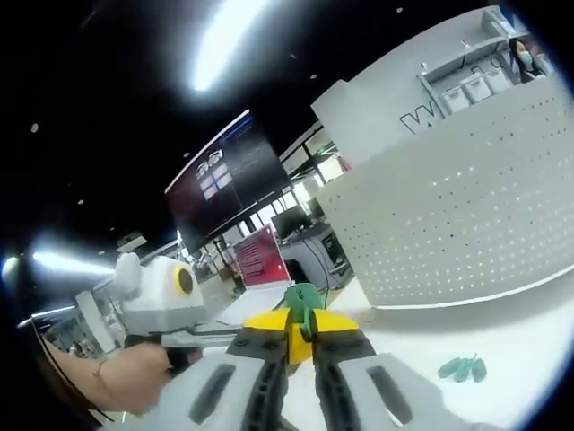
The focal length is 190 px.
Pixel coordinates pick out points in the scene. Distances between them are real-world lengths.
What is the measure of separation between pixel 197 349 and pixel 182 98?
2.306m

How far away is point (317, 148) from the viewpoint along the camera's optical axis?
3978mm

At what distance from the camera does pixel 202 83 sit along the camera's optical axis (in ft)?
4.320

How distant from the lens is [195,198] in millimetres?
727

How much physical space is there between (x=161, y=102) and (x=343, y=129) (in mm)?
2518

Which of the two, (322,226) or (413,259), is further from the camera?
(322,226)

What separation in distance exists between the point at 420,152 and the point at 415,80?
8.843 ft

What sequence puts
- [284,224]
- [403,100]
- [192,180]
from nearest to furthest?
[192,180], [403,100], [284,224]

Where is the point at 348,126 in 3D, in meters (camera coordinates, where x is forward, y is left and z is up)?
(2.580, -0.753, 1.439)

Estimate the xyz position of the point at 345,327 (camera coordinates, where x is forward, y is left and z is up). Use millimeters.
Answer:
(87, -25, -56)

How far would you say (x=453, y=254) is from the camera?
0.896ft

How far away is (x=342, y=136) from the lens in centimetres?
270.3

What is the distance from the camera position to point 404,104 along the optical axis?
77.96 inches

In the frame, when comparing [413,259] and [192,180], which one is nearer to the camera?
[413,259]

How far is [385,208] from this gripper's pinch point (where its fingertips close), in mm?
286

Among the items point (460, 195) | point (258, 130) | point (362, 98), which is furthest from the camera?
point (362, 98)

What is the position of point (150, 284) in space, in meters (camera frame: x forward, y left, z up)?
(0.108, 0.115, -0.049)

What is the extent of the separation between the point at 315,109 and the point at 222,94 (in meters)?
1.586

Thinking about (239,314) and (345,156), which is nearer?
(239,314)

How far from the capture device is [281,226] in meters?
3.065

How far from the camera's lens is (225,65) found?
4.537 ft

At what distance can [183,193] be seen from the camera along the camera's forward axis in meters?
0.741

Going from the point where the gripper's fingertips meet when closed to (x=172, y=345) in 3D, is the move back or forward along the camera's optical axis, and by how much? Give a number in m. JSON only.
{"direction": "back", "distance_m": 0.043}

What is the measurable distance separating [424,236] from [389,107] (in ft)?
8.729

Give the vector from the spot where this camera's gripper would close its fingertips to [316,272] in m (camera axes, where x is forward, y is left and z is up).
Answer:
(2.498, -0.232, -0.681)

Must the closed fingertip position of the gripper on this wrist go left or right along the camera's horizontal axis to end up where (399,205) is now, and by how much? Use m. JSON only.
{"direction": "right", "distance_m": 0.180}

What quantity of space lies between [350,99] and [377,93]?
0.435m
